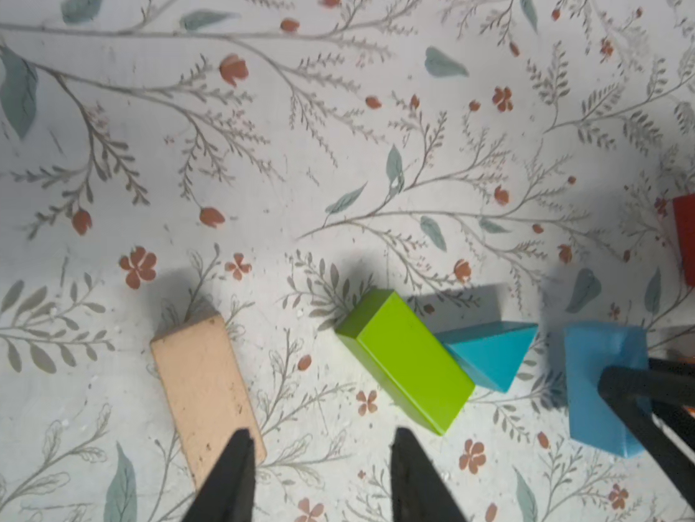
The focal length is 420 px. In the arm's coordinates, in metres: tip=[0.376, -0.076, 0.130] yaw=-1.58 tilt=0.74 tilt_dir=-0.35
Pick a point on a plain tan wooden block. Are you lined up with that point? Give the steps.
Plain tan wooden block: at (205, 388)
Going straight down, the gripper lands at: (252, 378)
Error right in the picture ≈ -0.023 m
Error up in the picture ≈ 0.002 m
Picture right, in the arm's axes = (cos(yaw), sin(yaw)) = (cos(-1.58), sin(-1.58)) = (-0.009, -1.000)
Picture up, in the arm's axes = (-sin(yaw), cos(yaw)) = (1.000, -0.009)
Move = error right · picture right + error up · picture up = -0.023 · (-0.009, -1.000) + 0.002 · (1.000, -0.009) = (0.002, 0.023) m
Goal = tip + move = (0.376, -0.076) + (0.002, 0.023) = (0.378, -0.053) m
Length of the move = √(0.002² + 0.023²) = 0.023 m
Lined up (within 0.02 m)? 0.023 ≥ 0.02, so no
